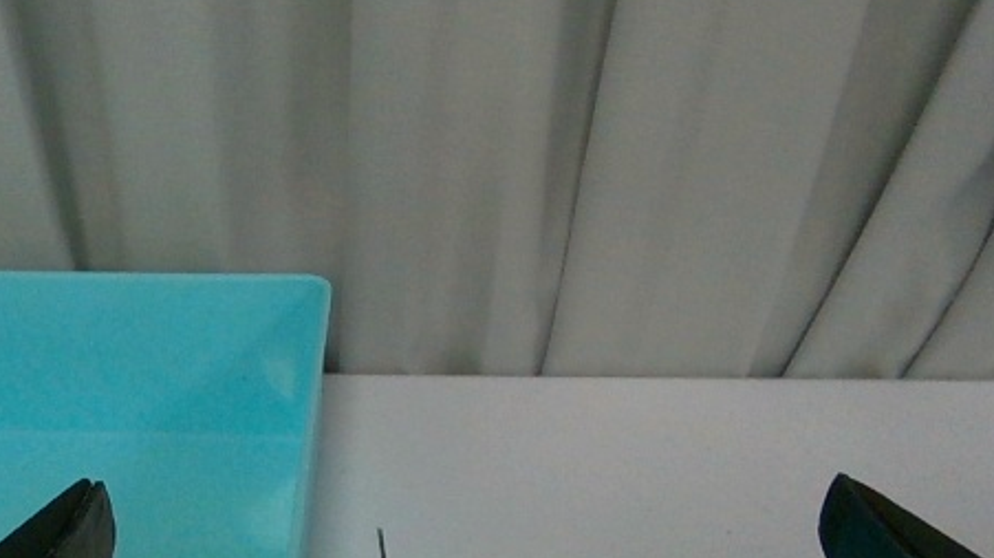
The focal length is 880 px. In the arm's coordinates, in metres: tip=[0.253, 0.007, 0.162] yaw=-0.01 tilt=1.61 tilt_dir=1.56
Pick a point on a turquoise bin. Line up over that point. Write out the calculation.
Turquoise bin: pixel (3, 466)
Where the gripper would land: below the picture
Error right in the picture ≈ -0.203 m
Error up in the picture ≈ 0.297 m
Picture right, in the arm's axes = (cos(yaw), sin(yaw)) = (cos(-0.01), sin(-0.01)) = (1.000, -0.010)
Picture up, in the arm's axes = (-sin(yaw), cos(yaw)) = (0.010, 1.000)
Move = error right × picture right + error up × picture up = -0.203 × (1.000, -0.010) + 0.297 × (0.010, 1.000) = (-0.200, 0.299) m
Target = tip + move = (0.253, 0.007) + (-0.200, 0.299) = (0.053, 0.306) m
Length of the move = √((-0.200)² + 0.299²) = 0.360 m
Already lined up (within 0.02 m)? 0.360 ≥ 0.02, so no
